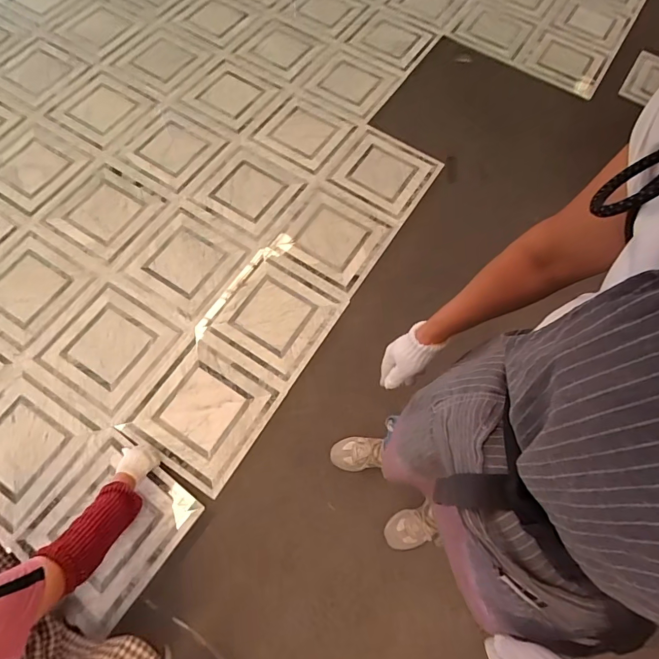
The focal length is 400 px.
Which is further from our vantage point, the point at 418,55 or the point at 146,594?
the point at 418,55

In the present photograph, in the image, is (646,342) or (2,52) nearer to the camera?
(646,342)

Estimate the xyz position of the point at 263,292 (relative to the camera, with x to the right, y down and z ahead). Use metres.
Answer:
(-0.237, -0.131, 1.430)

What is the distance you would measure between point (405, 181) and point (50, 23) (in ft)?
6.00

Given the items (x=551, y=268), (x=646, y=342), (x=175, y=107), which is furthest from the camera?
(x=175, y=107)

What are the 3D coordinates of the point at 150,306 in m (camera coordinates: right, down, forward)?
(-0.628, -0.082, 1.392)

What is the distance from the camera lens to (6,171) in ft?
5.21

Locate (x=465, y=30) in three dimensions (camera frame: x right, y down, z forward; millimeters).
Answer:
(629, -1387, 1884)

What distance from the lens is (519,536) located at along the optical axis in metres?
0.38

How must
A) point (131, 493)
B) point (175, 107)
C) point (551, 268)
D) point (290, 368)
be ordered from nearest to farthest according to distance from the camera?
point (551, 268), point (131, 493), point (290, 368), point (175, 107)

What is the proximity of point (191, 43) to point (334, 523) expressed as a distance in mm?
2054

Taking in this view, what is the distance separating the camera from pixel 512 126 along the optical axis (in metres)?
1.79

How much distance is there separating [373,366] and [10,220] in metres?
1.49

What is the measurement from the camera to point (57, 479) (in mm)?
1195

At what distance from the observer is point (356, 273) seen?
4.880 feet

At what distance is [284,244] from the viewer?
4.917ft

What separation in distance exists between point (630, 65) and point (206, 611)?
9.051 ft

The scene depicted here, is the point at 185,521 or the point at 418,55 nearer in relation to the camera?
the point at 185,521

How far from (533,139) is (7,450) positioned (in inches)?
91.21

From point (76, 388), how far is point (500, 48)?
226.1 cm

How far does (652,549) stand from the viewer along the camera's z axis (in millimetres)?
212

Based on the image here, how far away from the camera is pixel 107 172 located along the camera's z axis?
158.7 cm

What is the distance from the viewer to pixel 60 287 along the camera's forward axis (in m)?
1.41
